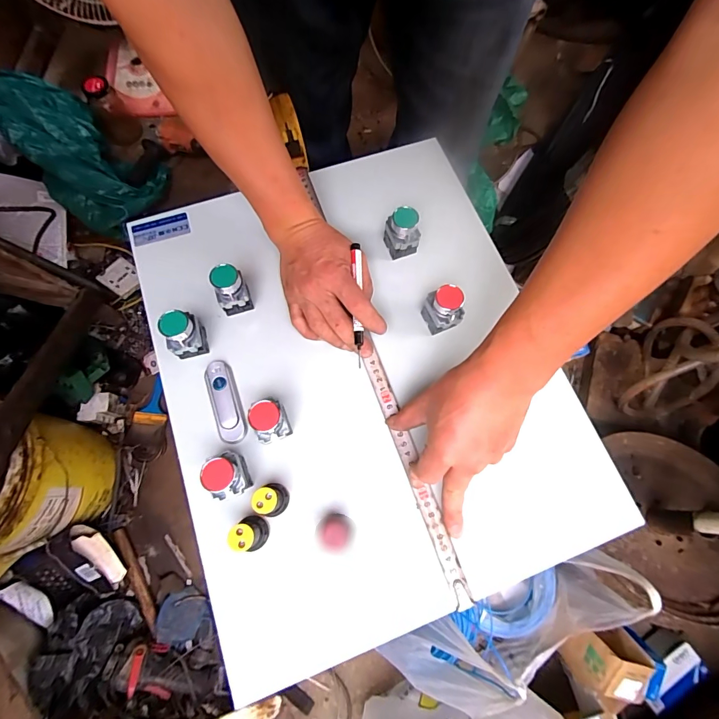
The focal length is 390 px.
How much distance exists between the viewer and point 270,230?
40.7 cm

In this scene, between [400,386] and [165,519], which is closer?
[400,386]

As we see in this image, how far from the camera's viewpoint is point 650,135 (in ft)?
0.660

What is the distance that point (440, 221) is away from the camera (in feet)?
1.583

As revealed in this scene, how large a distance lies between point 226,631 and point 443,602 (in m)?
0.189

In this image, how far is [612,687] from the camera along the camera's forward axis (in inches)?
23.91

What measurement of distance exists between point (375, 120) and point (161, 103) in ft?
1.987

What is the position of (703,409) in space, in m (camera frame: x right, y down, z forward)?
(0.707, 0.104, 0.801)

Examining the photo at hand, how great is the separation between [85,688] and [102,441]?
46.6cm

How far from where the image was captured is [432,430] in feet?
1.047

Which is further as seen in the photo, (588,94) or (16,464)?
(588,94)

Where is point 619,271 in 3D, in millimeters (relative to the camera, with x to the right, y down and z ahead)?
(157, -53, 235)

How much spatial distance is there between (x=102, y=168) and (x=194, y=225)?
698 millimetres

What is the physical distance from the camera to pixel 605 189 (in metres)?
0.222

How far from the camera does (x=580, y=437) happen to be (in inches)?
15.97

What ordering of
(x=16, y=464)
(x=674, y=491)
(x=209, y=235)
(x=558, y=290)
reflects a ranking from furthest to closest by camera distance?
(x=674, y=491)
(x=16, y=464)
(x=209, y=235)
(x=558, y=290)

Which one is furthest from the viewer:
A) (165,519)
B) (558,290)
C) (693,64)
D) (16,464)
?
(165,519)

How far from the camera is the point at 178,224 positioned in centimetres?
46.2

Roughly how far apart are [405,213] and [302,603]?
0.384 m

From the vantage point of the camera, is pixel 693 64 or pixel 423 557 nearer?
pixel 693 64

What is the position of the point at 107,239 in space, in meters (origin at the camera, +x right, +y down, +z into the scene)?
(-0.678, -0.322, 1.047)

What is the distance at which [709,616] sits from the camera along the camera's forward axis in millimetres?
633

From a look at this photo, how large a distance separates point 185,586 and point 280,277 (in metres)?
0.755
